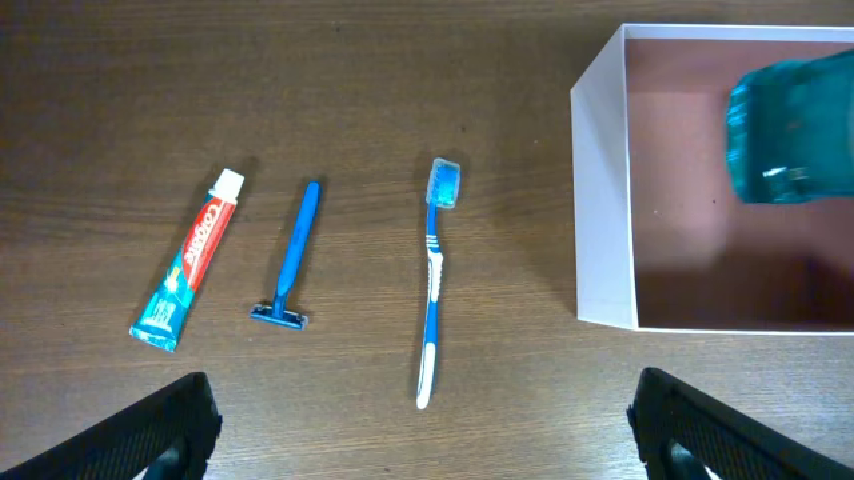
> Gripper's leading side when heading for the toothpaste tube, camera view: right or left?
Left
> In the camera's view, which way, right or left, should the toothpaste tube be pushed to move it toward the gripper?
Right
